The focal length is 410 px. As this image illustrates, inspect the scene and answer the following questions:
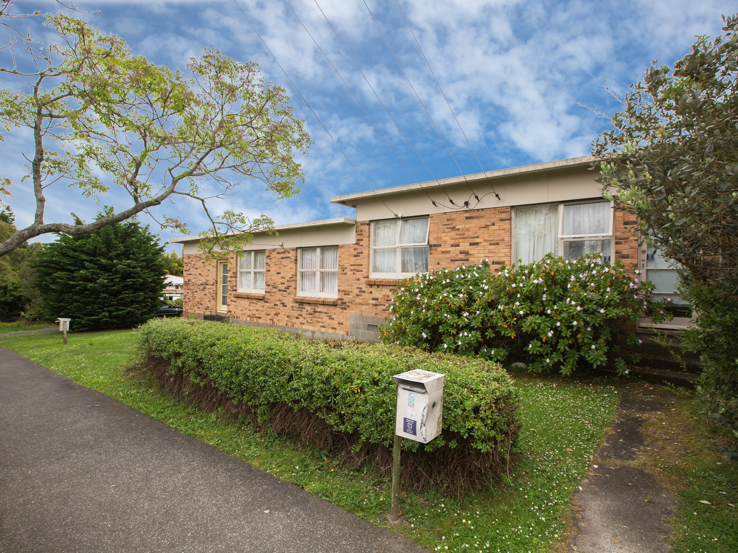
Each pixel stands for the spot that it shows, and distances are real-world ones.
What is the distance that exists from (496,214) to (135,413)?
7486 mm

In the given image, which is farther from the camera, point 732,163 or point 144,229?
point 144,229

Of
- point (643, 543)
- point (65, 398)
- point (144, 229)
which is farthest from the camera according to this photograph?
point (144, 229)

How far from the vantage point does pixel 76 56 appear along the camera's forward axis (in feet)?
29.2

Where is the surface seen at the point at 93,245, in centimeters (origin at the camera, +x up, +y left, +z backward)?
(129, 1152, -1723)

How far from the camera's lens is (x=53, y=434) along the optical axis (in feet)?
17.2

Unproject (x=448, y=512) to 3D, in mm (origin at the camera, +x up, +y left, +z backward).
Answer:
(-1842, -622, -3195)

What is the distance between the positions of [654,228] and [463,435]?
2.25 metres

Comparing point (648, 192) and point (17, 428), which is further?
point (17, 428)

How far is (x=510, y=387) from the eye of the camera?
12.0ft

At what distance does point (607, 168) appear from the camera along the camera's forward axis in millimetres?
3711

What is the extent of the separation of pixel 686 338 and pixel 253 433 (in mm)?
4722

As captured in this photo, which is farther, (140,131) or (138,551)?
(140,131)

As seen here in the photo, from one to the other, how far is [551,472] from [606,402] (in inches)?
102

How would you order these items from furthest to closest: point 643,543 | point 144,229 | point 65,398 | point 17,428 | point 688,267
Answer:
point 144,229, point 65,398, point 17,428, point 688,267, point 643,543

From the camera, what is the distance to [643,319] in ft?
24.3

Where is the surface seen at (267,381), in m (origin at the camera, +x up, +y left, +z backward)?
(-1.18, 1.13, -4.61)

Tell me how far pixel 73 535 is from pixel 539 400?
541 cm

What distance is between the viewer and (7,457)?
15.0ft

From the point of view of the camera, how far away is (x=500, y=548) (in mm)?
2773

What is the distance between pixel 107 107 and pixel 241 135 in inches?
111

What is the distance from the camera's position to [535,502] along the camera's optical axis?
3.32 metres

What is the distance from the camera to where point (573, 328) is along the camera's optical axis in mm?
6439
